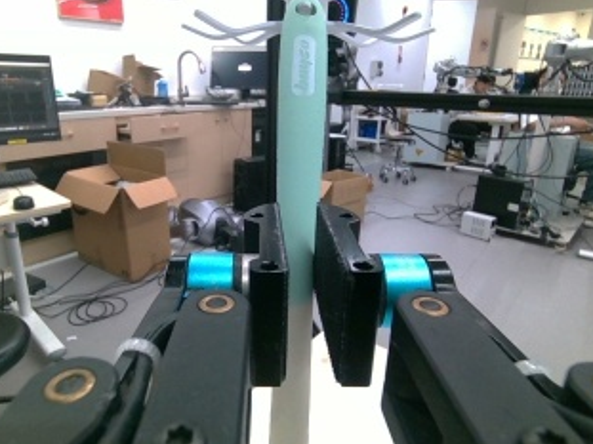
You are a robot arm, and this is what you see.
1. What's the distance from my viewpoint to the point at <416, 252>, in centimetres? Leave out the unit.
270
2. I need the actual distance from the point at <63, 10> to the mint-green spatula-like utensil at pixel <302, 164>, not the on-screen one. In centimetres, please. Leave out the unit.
311
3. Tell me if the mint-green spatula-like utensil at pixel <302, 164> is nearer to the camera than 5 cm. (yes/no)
No.
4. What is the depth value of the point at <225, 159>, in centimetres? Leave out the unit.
318
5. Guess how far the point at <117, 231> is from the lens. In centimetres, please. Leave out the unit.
205
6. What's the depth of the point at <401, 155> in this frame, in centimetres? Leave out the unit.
520
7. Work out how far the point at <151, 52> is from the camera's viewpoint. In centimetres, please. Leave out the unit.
301
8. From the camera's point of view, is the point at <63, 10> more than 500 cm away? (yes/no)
No.
